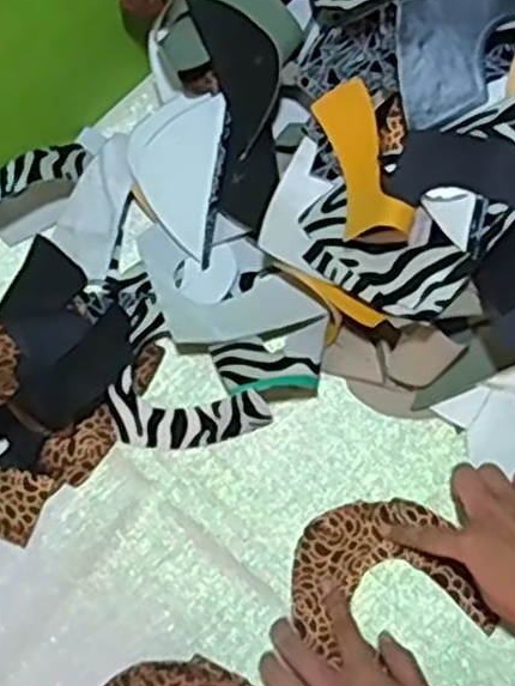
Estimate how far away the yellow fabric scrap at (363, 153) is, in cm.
64.1
